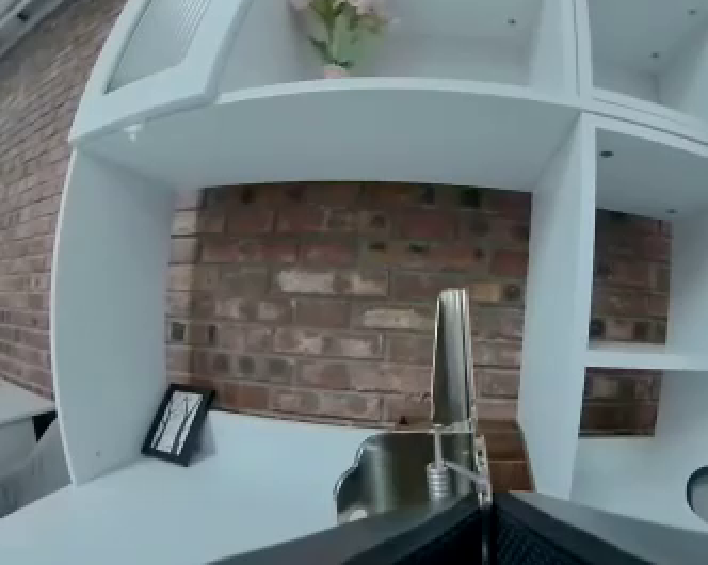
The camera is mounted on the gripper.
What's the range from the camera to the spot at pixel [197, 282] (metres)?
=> Looks like 0.751 metres.
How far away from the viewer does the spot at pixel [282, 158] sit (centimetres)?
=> Its depth is about 52.8 centimetres.
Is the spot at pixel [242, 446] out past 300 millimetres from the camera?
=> yes
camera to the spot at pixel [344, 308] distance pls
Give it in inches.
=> Somewhere near 25.1 inches.
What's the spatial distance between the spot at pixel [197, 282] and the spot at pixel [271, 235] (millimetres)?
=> approx 209 millimetres
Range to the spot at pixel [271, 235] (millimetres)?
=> It's about 700 millimetres away.
